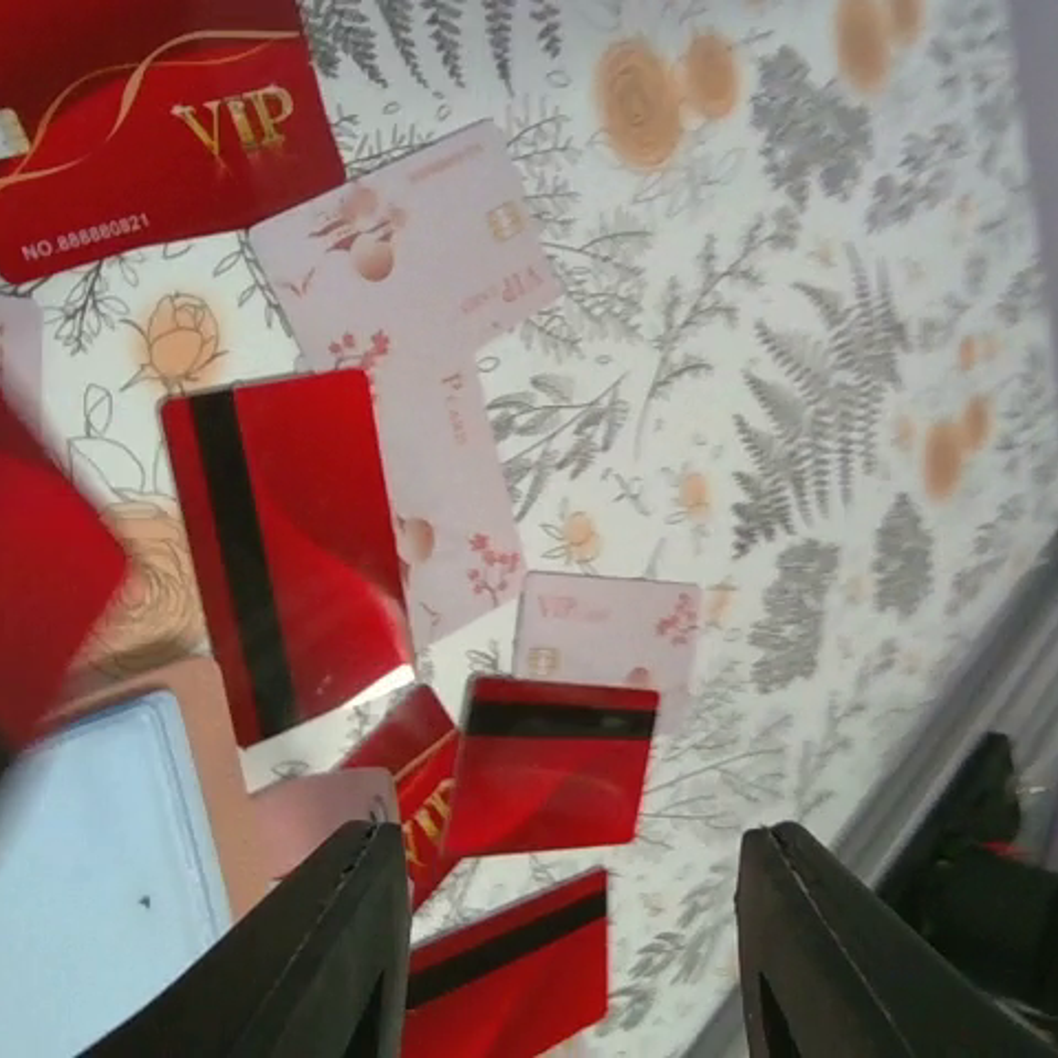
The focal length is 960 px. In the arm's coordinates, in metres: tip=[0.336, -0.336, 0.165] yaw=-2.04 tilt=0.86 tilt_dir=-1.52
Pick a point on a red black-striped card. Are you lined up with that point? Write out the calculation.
Red black-striped card: at (272, 446)
Where the gripper would land if lowered vertically: (78, 666)
Offset right in the image ≈ 0.044 m
Offset up in the image ≈ 0.047 m
Image right, in the arm's axes = (cos(yaw), sin(yaw)) = (cos(-2.04), sin(-2.04)) = (-0.452, -0.892)
Image up, in the arm's axes = (-sin(yaw), cos(yaw)) = (0.892, -0.452)
Move = offset right × image right + offset up × image up = 0.044 × (-0.452, -0.892) + 0.047 × (0.892, -0.452) = (0.022, -0.060) m
Target = tip + move = (0.336, -0.336) + (0.022, -0.060) = (0.358, -0.396) m
Distance to move = √(0.022² + (-0.060)²) = 0.064 m
Lined up (within 0.02 m)? 0.064 ≥ 0.02, so no
